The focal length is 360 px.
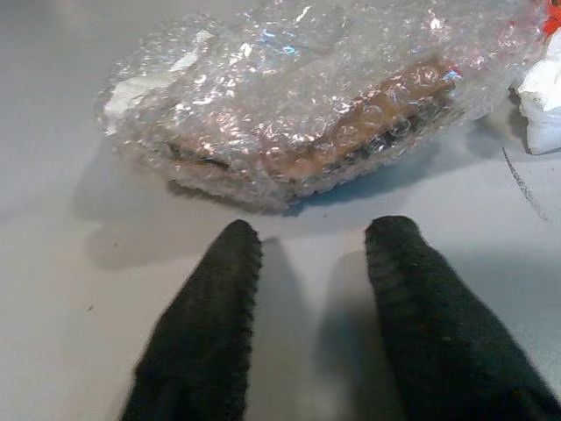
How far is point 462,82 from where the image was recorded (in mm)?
91

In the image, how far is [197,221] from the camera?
12.1 centimetres

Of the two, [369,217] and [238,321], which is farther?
[369,217]

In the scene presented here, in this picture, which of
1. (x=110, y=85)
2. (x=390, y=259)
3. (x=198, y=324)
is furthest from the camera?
(x=110, y=85)

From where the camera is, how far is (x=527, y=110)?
4.65 inches

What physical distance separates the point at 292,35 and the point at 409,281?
0.079 metres

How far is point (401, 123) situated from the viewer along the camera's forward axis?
0.093 meters

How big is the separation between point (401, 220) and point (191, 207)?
7.1 centimetres

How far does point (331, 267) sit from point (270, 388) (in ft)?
0.118

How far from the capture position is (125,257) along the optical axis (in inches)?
4.48

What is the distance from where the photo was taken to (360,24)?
0.100 meters

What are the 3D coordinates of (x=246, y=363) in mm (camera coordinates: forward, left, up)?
(78, 8, -33)

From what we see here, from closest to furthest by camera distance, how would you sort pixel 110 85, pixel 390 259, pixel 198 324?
pixel 198 324 → pixel 390 259 → pixel 110 85

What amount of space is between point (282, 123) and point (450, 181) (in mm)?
63

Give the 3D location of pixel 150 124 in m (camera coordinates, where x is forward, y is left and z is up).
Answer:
(0.101, 0.038, 0.025)

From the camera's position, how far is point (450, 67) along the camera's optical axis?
0.089 meters

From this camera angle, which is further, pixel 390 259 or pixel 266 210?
pixel 266 210

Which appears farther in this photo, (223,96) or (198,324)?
(223,96)

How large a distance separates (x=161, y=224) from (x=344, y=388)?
79 millimetres

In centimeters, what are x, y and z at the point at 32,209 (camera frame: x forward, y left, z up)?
(13.7, 9.8, 0.2)

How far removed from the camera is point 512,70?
95 millimetres

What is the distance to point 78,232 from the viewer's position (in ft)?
0.409

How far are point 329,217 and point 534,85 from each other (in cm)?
8.1
